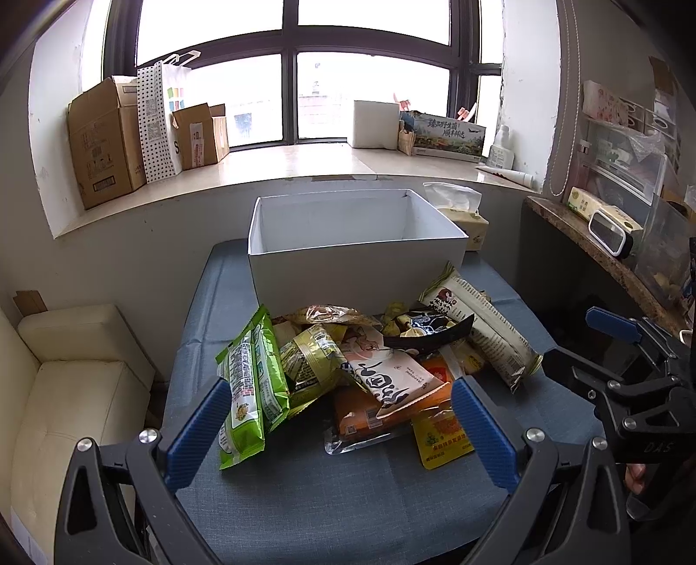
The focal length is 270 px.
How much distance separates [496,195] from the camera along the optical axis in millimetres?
600

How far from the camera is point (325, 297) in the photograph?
0.345 m

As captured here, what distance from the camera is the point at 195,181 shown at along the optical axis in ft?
1.756

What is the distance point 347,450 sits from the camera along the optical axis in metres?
0.237

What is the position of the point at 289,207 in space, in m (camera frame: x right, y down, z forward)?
(-0.097, -0.169, 0.453)

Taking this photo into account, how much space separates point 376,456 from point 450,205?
49.0cm

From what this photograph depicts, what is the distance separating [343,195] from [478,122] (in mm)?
905

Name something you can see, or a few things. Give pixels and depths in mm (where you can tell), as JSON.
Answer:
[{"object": "cream sofa", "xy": [73, 391]}, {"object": "pale stone sill", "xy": [270, 170], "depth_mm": 565}]

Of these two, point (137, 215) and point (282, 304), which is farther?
point (137, 215)

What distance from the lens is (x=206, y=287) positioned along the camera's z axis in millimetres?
432

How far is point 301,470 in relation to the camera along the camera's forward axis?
0.220m

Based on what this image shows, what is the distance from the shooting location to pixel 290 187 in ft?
1.694

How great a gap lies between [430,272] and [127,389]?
85.9 cm

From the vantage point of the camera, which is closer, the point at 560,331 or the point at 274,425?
the point at 274,425

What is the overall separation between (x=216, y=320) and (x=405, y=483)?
332 mm

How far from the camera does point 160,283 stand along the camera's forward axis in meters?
0.584

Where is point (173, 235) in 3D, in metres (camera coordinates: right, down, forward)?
(-0.392, -0.151, 0.517)

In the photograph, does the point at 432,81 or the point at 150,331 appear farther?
the point at 432,81
